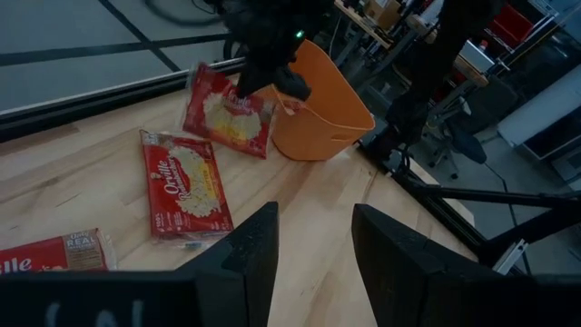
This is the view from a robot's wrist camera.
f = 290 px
Find the distance between the point at (x=83, y=180) and the camera.
A) 33 centimetres
B) 7 centimetres
C) 15 centimetres
D) 69 centimetres
A

From the camera, how far is the point at (x=516, y=262)?
A) 67 centimetres
B) 110 centimetres
A

In terms of distance from the camera, by what margin does the point at (x=542, y=178) exceed the point at (x=533, y=16)?
A) 147 centimetres
B) 233 centimetres
A

I'm checking: the point at (x=450, y=44) further than 85 centimetres from the camera?
A) Yes
B) No
B

What's the distance to the point at (x=516, y=141) from the camera position?
A) 1033 centimetres
B) 219 centimetres
C) 2246 centimetres
D) 475 centimetres
D

I want to know how far the point at (x=487, y=69) is from the camera.
A) 64 centimetres
B) 225 centimetres
C) 120 centimetres
D) 34 centimetres
B

What distance separates the point at (x=533, y=16) from the point at (x=542, y=178)?
A) 144 centimetres
B) 574 centimetres
C) 288 centimetres
C

